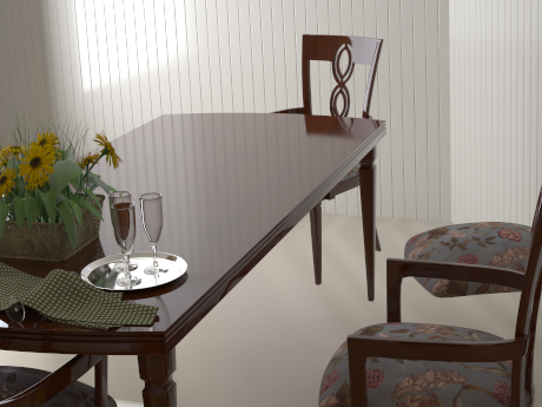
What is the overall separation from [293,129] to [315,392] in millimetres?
780

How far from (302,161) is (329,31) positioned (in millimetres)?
1933

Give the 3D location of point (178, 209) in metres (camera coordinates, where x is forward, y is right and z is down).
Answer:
(2.35, -0.21, 0.01)

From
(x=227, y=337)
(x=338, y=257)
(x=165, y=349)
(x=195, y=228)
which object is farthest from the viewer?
(x=338, y=257)

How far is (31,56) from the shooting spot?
506 cm

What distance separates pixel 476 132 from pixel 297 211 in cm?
203

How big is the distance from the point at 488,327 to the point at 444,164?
1154 mm

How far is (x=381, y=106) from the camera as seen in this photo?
4.55 m

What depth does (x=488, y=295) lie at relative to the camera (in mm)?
3790

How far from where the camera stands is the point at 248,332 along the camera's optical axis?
3571mm

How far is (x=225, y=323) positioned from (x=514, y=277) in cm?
170

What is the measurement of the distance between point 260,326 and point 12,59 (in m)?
2.25

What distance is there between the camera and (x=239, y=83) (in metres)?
4.74

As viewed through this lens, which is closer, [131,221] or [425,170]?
[131,221]

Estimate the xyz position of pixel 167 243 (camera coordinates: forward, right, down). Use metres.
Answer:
(2.13, -0.21, 0.08)

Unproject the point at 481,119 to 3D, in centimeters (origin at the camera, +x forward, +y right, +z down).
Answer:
(415, 83, -33)

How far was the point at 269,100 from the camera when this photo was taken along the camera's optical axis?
471cm

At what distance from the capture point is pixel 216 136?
119 inches

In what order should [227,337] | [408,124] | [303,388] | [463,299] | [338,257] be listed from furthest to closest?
[408,124]
[338,257]
[463,299]
[227,337]
[303,388]

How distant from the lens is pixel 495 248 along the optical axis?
2505 millimetres

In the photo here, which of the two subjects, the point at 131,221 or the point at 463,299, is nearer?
the point at 131,221

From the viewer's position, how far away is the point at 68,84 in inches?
198

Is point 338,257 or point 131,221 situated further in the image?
point 338,257
